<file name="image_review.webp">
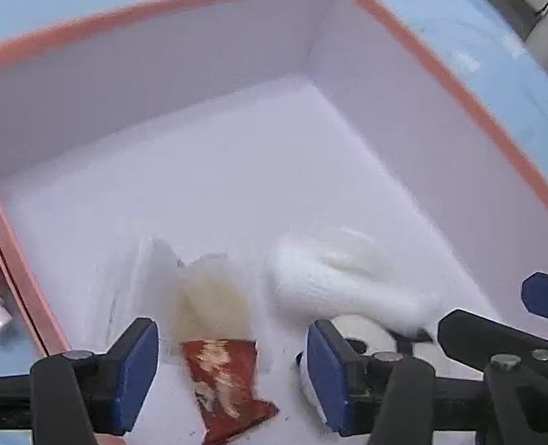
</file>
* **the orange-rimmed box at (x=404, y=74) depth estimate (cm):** 38.9
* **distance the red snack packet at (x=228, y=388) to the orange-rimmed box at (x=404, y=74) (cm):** 25.9
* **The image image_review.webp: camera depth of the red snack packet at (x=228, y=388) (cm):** 28.9
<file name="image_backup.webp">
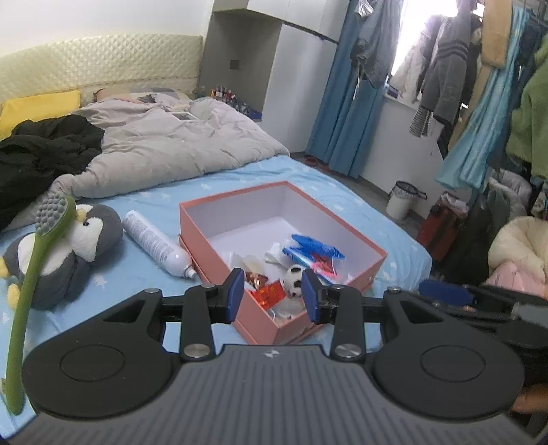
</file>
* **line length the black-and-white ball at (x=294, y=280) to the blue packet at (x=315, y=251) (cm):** 8.8
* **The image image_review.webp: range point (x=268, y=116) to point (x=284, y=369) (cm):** 21.0
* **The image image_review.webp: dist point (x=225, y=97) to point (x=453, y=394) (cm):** 37.0
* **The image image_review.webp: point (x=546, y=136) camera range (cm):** 57.8
